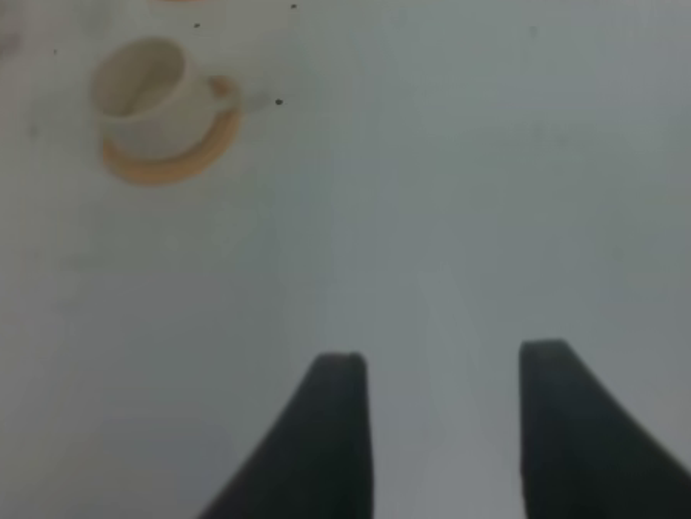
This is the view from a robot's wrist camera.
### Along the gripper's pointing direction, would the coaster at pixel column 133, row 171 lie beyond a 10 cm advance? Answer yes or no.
Yes

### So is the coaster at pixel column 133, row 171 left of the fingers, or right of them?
left

